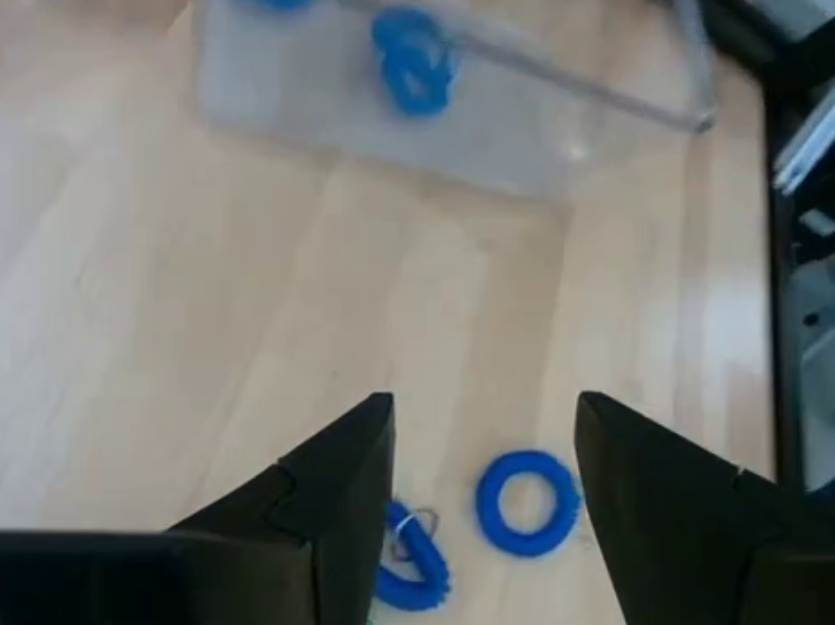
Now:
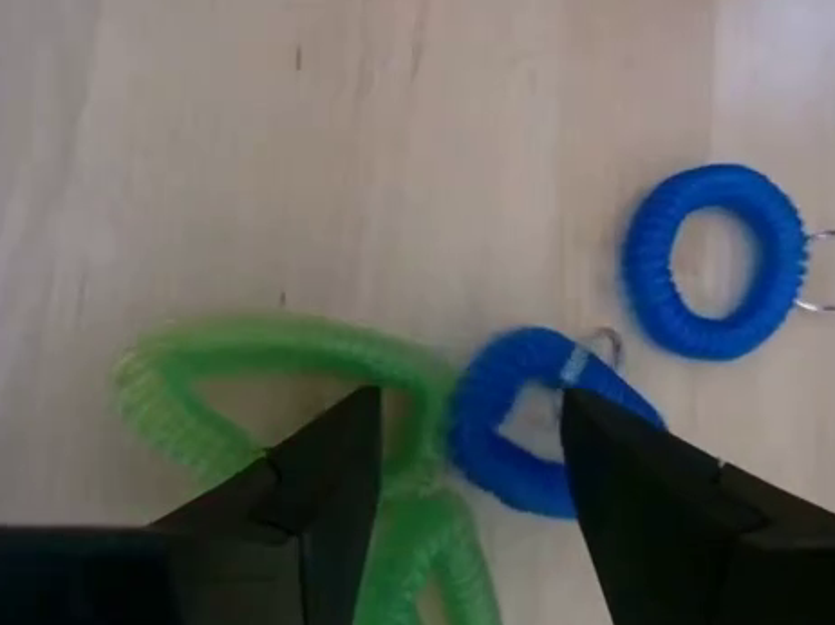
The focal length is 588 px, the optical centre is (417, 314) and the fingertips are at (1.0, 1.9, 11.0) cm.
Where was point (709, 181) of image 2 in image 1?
[526, 458]
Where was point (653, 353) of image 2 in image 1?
[487, 549]
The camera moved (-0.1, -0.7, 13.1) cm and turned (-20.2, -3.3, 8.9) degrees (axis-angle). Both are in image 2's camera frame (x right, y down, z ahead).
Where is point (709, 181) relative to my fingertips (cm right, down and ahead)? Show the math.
Match in image 1: (526, 458)
Lens distortion: small
With the camera's turn undone = (526, 458) rotated by (20.2, 3.3, -8.9) degrees = (564, 228)
Shift in x = 564 - 709 = -145 px
Pixels from centre = 564 - 417 = 147 px
Depth = (focal length × move right - pixels from centre × move ahead) / shift = (588 × (-0.1) - 147 × 13.1) / (-145) = (-58.8 - 1925.7) / (-145) = -1984.5 / (-145) = 13.7 cm
Right of the camera = (x - centre x) × depth / focal length = (709 - 417) × 13.7 / 588 = 6.8 cm
Down from the camera = (y - centre y) × depth / focal length = (181 - 314) × 13.7 / 588 = -3.1 cm
Offset = (right, down, depth) - fingertips = (6.8, -3.1, 13.7) - (1.0, 1.9, 11.0) = (5.8, -5.0, 2.7) cm
Would closing now pinch that exact spot? no
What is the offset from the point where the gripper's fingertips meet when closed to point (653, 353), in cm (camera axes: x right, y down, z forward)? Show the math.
Match in image 1: (487, 549)
Lens distortion: small
With the camera's turn undone = (487, 549) rotated by (20.2, 3.3, -8.9) degrees = (534, 317)
Shift in x = 534 - 653 = -119 px
Pixels from centre = 534 - 417 = 117 px
Depth = (focal length × move right - pixels from centre × move ahead) / shift = (588 × (-0.1) - 117 × 13.1) / (-119) = (-58.8 - 1532.7) / (-119) = -1591.5 / (-119) = 13.4 cm
Right of the camera = (x - centre x) × depth / focal length = (653 - 417) × 13.4 / 588 = 5.4 cm
Down from the camera = (y - centre y) × depth / focal length = (353 - 314) × 13.4 / 588 = 0.9 cm
Offset = (right, down, depth) - fingertips = (5.4, 0.9, 13.4) - (1.0, 1.9, 11.0) = (4.4, -1.0, 2.4) cm
Would closing now pinch that exact spot? no
